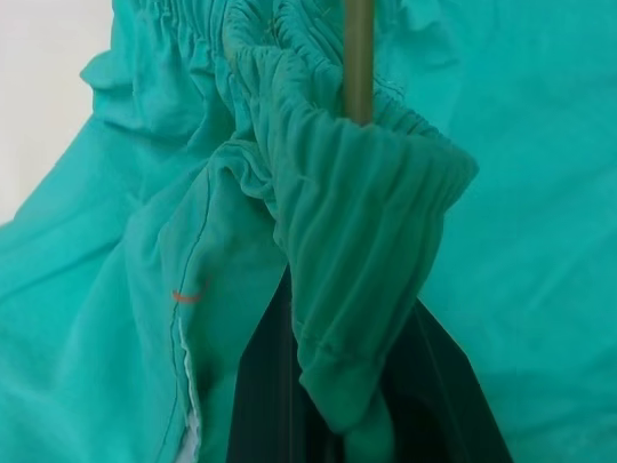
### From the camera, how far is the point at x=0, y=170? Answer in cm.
18.7 centimeters

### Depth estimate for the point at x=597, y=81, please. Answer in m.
0.134 meters

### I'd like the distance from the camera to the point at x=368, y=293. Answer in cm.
5.9 centimeters

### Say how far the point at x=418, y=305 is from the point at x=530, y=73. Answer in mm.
103 millimeters

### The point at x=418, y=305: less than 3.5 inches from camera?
yes

